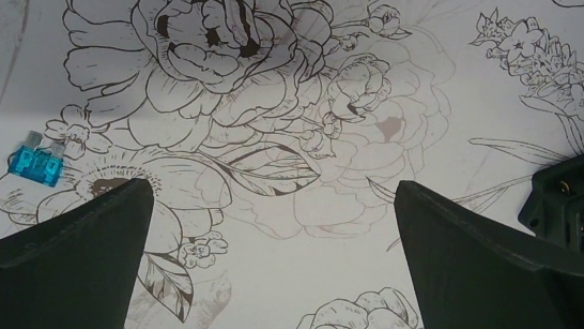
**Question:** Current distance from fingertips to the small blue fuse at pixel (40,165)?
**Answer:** 9.7 centimetres

